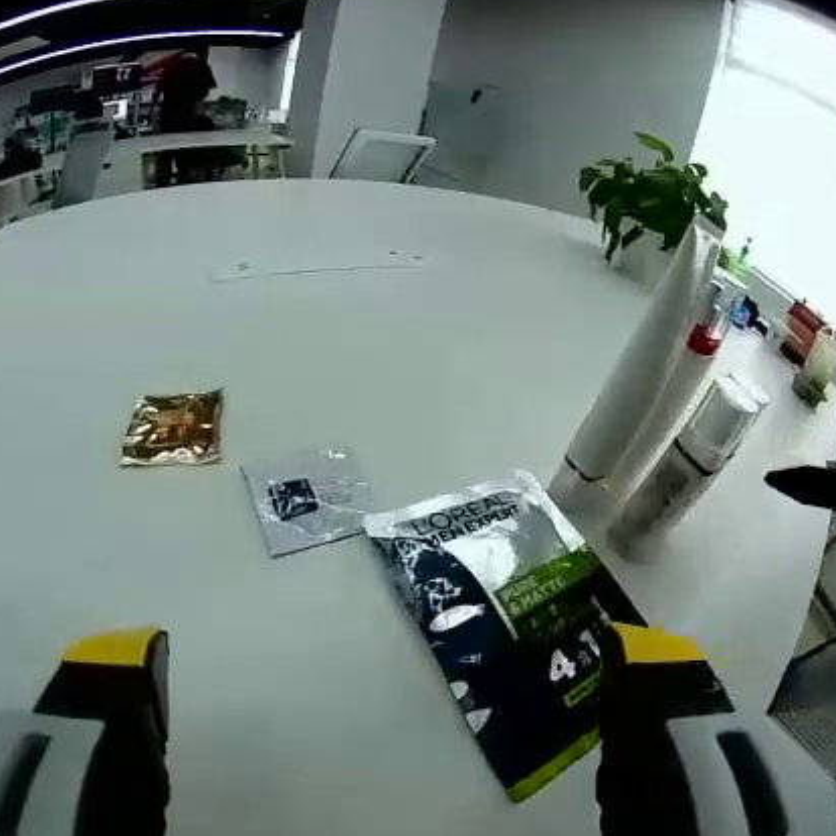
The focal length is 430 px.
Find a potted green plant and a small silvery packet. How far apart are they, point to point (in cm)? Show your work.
Potted green plant: pixel (645, 204), depth ≈ 63.8 cm
Small silvery packet: pixel (314, 491), depth ≈ 23.1 cm
Offset across the image ≈ 75.3 cm
Depth offset = 63.8 - 23.1 = 40.7 cm
Total distance = √(offset across the image² + depth offset²) = √(75.3² + 40.7²) = 85.6 cm
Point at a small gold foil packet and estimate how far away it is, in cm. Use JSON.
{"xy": [174, 431], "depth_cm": 24.5}
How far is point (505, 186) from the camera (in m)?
2.56
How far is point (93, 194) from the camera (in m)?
1.25
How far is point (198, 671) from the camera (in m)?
0.15
